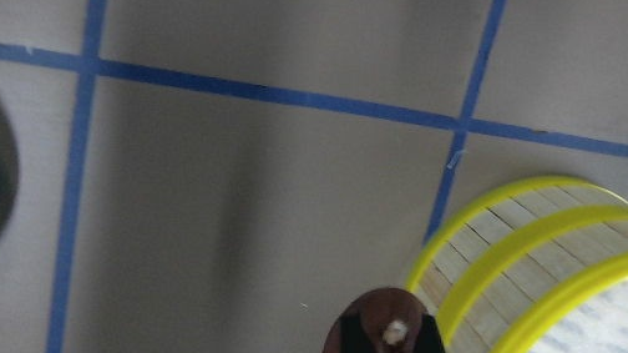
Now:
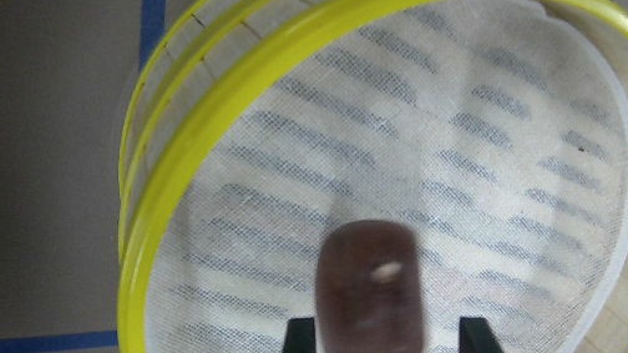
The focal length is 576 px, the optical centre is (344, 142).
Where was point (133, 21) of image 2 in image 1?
[425, 220]
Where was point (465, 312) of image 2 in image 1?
out of view
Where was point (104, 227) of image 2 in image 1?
hidden
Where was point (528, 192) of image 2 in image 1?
out of view
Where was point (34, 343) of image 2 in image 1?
out of view
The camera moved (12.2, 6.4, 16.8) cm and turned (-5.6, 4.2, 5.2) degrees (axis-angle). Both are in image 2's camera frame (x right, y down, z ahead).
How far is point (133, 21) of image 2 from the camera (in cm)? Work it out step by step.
In image 1: (425, 220)
Lens distortion: small
Without the rotation = (425, 220) rotated by (5.6, -4.2, -5.2) degrees = (386, 157)
Parallax in x = 386 - 133 = 253 px
Pixels from centre = 386 - 344 = 42 px
Depth = (focal length * move right - pixels from centre * move ahead) / parallax = (576 * 12.2 - 42 * 16.8) / 253 = (7027.2 - 705.6) / 253 = 6321.6 / 253 = 25.0 cm
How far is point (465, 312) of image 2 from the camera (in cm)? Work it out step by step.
In image 1: out of view, so can't triangulate
Depth: about 26.2 cm
